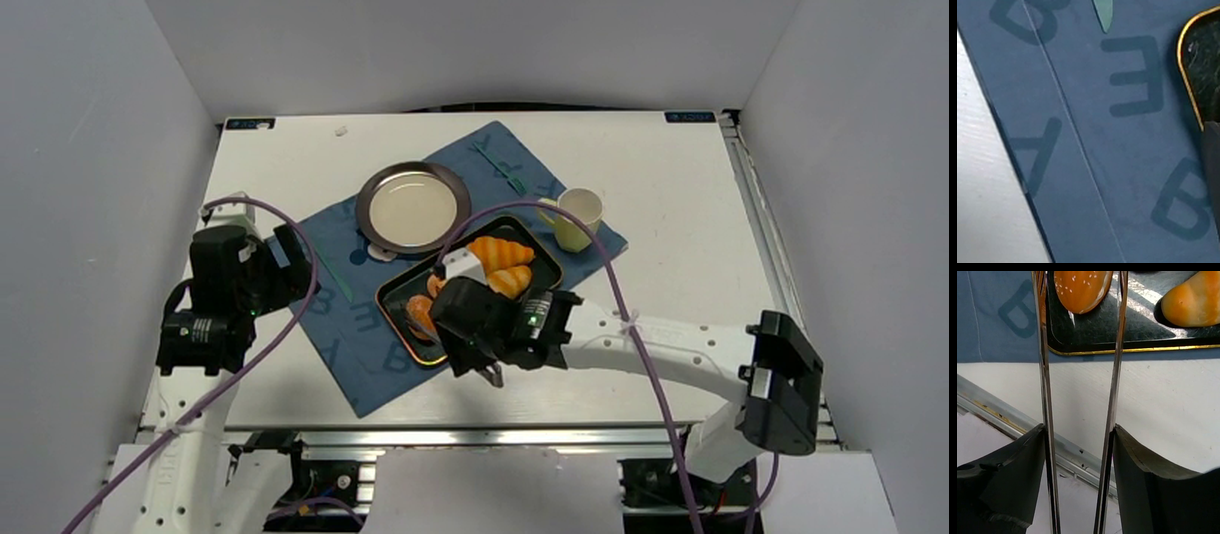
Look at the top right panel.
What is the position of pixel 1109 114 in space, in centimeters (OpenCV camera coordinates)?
(1.5, -1.3, 36.0)

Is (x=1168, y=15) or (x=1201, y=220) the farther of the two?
(x=1201, y=220)

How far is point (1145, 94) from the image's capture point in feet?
1.19

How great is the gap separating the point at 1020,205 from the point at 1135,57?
0.437ft

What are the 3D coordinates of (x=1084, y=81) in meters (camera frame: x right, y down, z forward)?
(-0.003, -0.036, 0.353)

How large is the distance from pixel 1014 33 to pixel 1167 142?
13.7 cm

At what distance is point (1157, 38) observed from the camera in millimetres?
360

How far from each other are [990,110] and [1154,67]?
122mm

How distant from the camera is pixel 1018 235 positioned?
1.171 ft

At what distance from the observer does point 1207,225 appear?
0.39m

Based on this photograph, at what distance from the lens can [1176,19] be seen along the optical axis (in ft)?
1.19

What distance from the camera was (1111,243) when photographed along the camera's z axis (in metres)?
0.37

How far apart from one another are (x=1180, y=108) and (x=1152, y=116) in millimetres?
23

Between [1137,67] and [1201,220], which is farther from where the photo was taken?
[1201,220]

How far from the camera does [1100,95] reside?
356mm

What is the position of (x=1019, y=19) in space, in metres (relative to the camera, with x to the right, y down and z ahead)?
(-0.048, -0.078, 0.338)

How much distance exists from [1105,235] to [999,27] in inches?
6.57

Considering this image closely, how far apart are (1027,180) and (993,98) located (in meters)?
0.06

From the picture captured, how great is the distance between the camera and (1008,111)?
34.4cm

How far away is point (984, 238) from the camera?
0.35 metres
